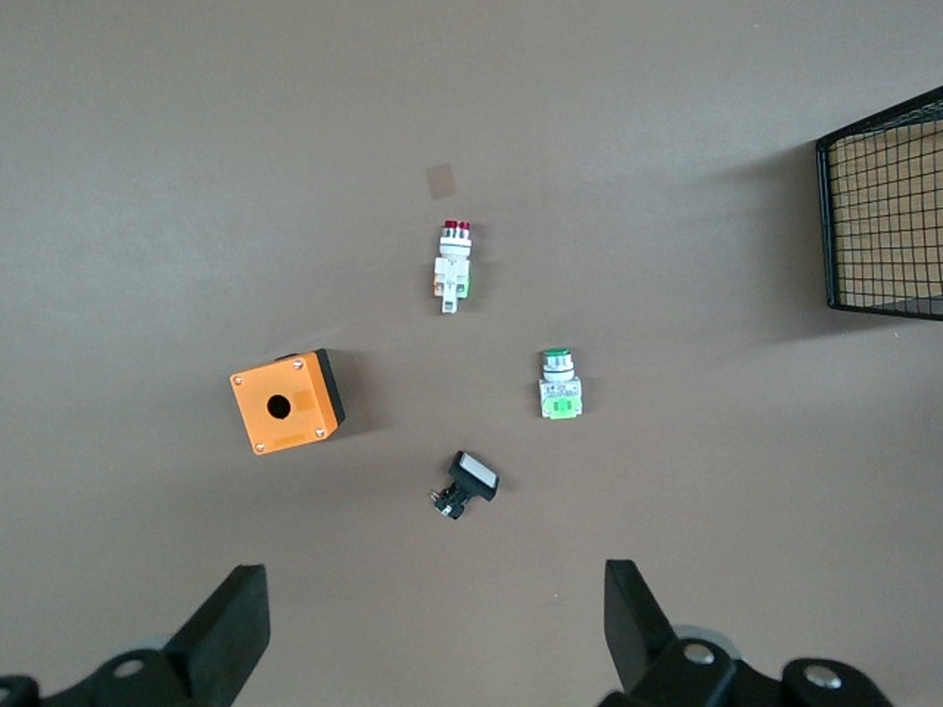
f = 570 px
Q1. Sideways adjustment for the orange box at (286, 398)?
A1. left 0.158 metres

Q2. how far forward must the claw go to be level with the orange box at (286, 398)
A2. 0.340 metres

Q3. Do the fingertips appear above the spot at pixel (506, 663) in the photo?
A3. yes

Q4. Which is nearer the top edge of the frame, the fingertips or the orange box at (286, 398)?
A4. the orange box at (286, 398)

